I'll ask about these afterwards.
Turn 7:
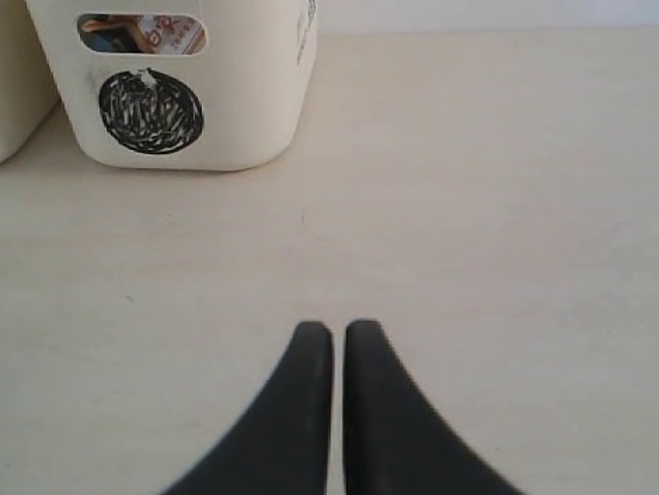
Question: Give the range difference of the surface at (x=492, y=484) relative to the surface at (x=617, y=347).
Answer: -272 mm.

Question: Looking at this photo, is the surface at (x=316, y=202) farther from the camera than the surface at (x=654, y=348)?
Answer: Yep.

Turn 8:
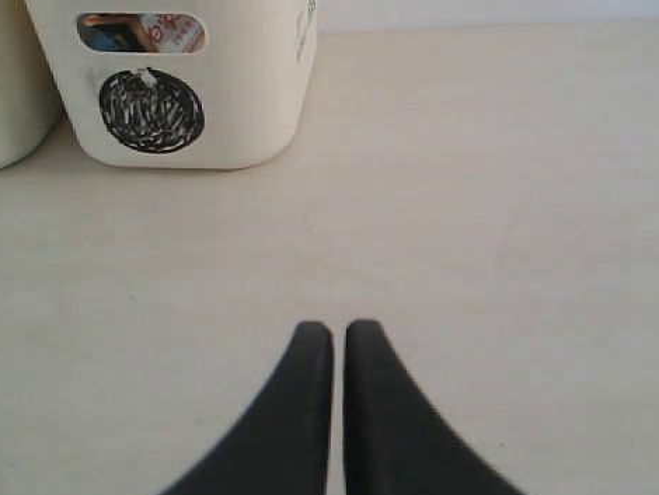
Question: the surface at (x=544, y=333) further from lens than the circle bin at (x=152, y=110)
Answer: Nope.

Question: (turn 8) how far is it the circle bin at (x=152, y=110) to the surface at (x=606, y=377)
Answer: 306 mm.

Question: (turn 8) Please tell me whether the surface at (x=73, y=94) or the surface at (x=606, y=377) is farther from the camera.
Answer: The surface at (x=73, y=94).

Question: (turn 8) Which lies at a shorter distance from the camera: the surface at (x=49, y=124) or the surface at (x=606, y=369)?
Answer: The surface at (x=606, y=369).

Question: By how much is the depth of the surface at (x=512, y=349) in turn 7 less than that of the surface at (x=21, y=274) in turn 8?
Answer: 58 mm.

